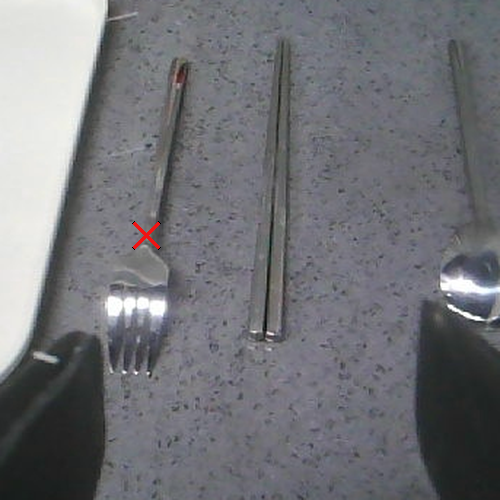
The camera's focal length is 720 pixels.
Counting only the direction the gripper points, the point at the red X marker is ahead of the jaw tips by 20.0 centimeters.
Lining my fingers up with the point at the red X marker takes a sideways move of 5.2 centimeters to the left.
